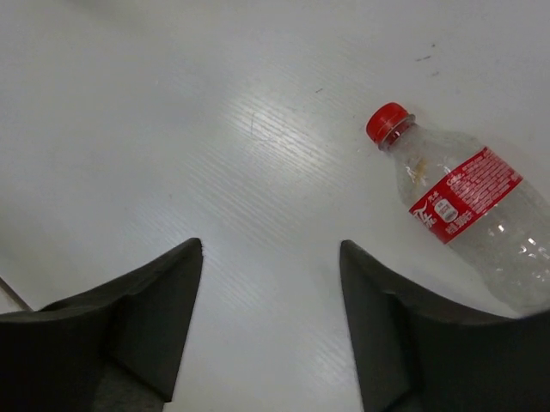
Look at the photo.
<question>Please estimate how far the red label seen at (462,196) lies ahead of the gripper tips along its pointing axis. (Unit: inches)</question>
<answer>1.8</answer>
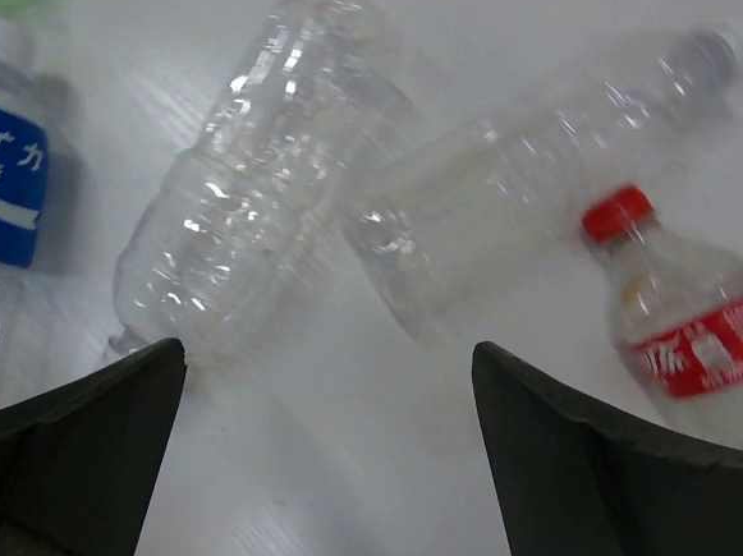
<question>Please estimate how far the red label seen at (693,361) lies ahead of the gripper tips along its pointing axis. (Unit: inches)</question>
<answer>1.3</answer>
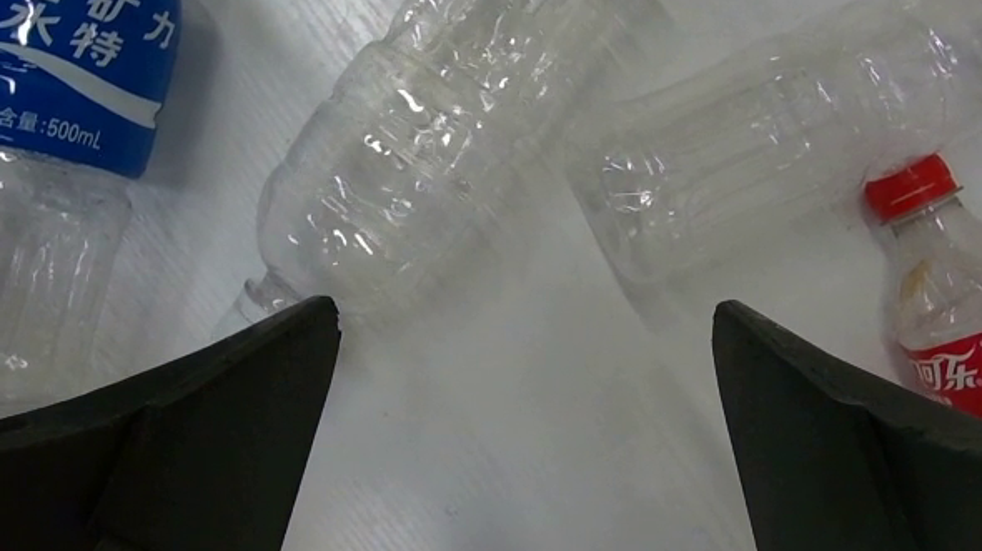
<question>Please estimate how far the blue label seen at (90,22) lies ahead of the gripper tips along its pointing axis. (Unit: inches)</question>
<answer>3.8</answer>
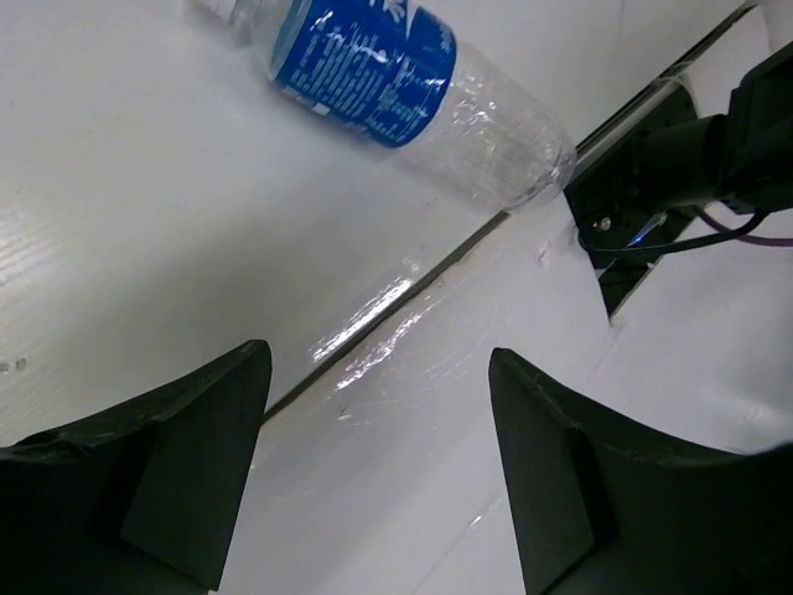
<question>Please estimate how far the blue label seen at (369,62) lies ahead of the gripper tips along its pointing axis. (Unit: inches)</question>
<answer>4.9</answer>
